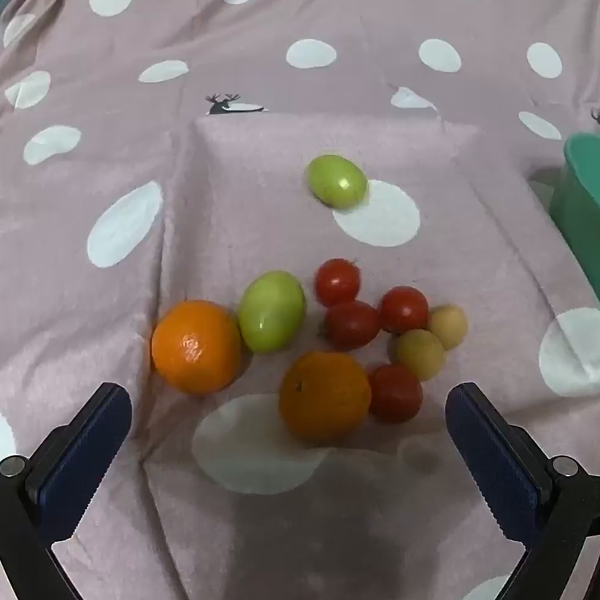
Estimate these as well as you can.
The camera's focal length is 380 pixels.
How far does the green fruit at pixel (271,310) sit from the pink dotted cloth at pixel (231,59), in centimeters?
about 41.9 centimeters
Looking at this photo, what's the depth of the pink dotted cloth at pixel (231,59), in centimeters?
about 45.6 centimeters
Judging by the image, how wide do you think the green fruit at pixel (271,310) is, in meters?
about 0.038 meters
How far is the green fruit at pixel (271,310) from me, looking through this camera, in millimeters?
about 190 millimeters
